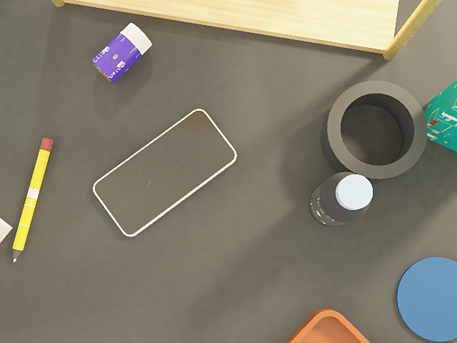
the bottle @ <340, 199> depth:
52.9 cm.
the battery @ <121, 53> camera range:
65.8 cm.
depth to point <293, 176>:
67.1 cm.
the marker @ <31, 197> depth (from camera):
65.7 cm.
